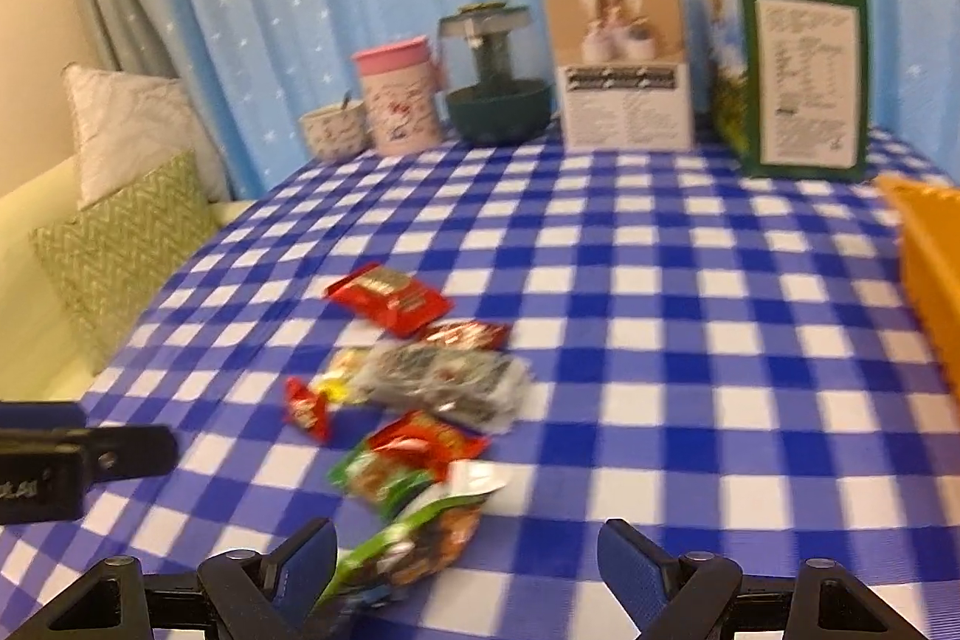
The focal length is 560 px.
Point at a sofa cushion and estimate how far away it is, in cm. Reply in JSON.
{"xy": [105, 259], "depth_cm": 96.2}
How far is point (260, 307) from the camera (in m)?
0.399
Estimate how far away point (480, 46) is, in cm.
52.0
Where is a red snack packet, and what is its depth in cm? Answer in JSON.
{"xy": [375, 292], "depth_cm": 32.4}
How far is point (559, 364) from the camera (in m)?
0.286
